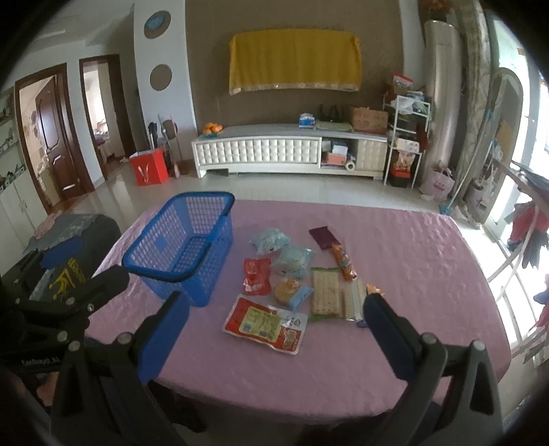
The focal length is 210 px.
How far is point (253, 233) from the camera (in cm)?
56.4
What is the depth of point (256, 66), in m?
1.384
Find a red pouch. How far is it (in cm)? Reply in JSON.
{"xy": [256, 284], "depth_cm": 43.1}
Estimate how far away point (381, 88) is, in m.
1.395
